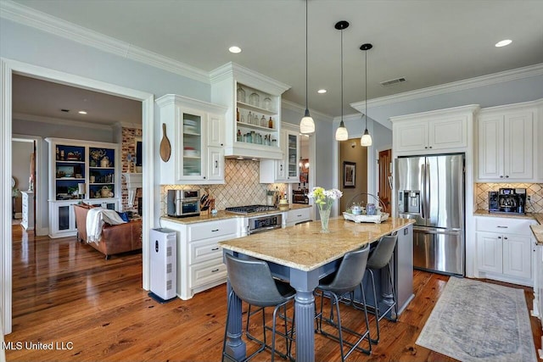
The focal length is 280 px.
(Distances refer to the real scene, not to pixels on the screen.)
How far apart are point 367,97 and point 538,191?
2810 millimetres

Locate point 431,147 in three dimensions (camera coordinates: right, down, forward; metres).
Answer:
(2.39, -0.49, 4.18)

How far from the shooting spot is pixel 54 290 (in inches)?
135

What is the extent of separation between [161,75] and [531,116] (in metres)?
4.77

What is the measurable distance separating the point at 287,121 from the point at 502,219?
364 cm

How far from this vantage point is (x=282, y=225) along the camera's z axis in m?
4.23

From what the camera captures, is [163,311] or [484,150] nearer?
[163,311]

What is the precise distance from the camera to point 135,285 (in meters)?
3.63

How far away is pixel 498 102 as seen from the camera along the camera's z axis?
4.09 meters

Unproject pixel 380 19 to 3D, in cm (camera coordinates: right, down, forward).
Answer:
(102, -152, 263)

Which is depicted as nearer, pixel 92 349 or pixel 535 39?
pixel 92 349

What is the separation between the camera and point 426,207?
4109 mm

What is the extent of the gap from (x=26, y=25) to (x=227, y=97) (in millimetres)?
2095

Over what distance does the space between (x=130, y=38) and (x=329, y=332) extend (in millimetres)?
3551

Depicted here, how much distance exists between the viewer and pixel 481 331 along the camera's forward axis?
98.9 inches

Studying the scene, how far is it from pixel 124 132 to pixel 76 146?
112cm

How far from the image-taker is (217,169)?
12.4 ft

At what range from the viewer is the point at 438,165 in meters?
4.04

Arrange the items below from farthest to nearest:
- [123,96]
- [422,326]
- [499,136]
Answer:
[499,136] > [123,96] > [422,326]

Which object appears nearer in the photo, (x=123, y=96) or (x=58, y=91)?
(x=123, y=96)

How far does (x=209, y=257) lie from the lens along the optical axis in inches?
134

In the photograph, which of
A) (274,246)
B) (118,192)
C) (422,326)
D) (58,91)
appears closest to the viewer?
(274,246)

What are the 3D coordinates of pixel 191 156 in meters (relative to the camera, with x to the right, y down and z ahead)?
(-1.01, -0.31, 3.53)
